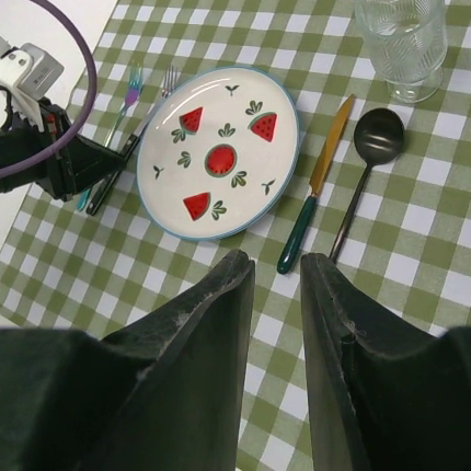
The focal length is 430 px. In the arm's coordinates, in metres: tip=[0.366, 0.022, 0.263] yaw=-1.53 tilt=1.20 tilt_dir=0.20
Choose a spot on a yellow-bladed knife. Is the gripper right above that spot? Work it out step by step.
Yellow-bladed knife: pixel (328, 150)
Going straight down, the gripper lands at: (387, 308)
Error right in the picture ≈ -0.049 m
Error up in the picture ≈ 0.158 m
Picture right, in the arm's axes = (cos(yaw), sin(yaw)) = (cos(-1.53), sin(-1.53)) = (0.041, -0.999)
Picture up, in the arm's axes = (-sin(yaw), cos(yaw)) = (0.999, 0.041)
Move = error right × picture right + error up × picture up = -0.049 × (0.041, -0.999) + 0.158 × (0.999, 0.041) = (0.156, 0.055) m
Goal = tip + move = (0.366, 0.022) + (0.156, 0.055) = (0.522, 0.077) m
Length of the move = √(0.156² + 0.055²) = 0.165 m
Lined up (within 0.02 m)? 0.165 ≥ 0.02, so no
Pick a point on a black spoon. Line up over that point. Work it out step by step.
Black spoon: pixel (379, 134)
Going straight down, the gripper lands at: (387, 308)
Error right in the picture ≈ 0.006 m
Error up in the picture ≈ 0.157 m
Picture right, in the arm's axes = (cos(yaw), sin(yaw)) = (cos(-1.53), sin(-1.53)) = (0.041, -0.999)
Picture up, in the arm's axes = (-sin(yaw), cos(yaw)) = (0.999, 0.041)
Move = error right × picture right + error up × picture up = 0.006 × (0.041, -0.999) + 0.157 × (0.999, 0.041) = (0.157, 0.000) m
Goal = tip + move = (0.366, 0.022) + (0.157, 0.000) = (0.523, 0.022) m
Length of the move = √(0.157² + 0.000²) = 0.157 m
Lined up to begin with (within 0.02 m)? 0.157 ≥ 0.02, so no
